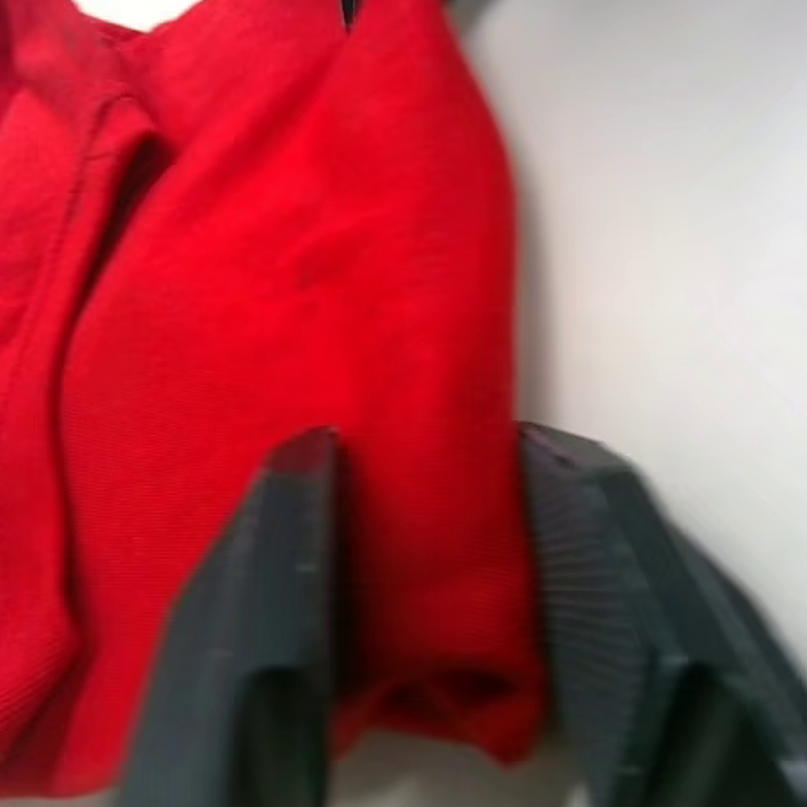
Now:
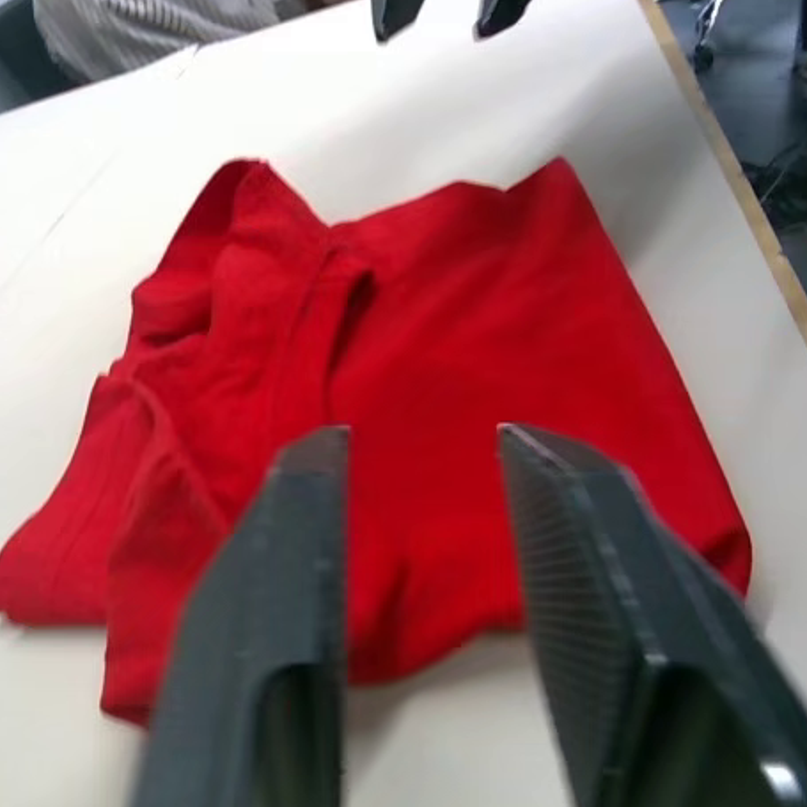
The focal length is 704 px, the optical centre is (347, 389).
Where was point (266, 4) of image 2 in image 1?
out of view
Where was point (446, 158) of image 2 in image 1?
out of view
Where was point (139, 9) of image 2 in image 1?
out of view
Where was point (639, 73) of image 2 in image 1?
out of view
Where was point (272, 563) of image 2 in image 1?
on the gripper
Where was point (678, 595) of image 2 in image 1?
on the gripper
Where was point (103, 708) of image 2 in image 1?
out of view
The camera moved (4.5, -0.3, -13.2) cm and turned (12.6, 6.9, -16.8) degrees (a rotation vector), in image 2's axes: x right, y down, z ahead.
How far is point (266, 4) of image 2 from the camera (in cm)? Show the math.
Match in image 1: out of view, so can't triangulate
Depth ≈ 111.6 cm
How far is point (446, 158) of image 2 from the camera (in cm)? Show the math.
Match in image 1: out of view, so can't triangulate
Depth ≈ 35.6 cm
